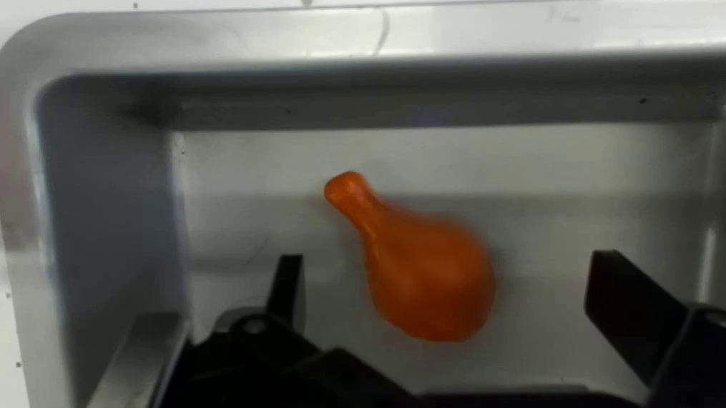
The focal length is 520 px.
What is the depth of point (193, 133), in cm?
20.3
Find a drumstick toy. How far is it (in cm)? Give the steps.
Location: (428, 272)
Edge pixels: (377, 311), (425, 214)
Apparent size = √((425 − 377)² + (311 − 214)²) = 108 px
Real size ≈ 3.7 cm
Depth = focal length × real size ÷ apparent size = 520 × 3.7 ÷ 108 = 17.8 cm
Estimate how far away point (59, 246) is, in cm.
15.3
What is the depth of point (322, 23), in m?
0.131
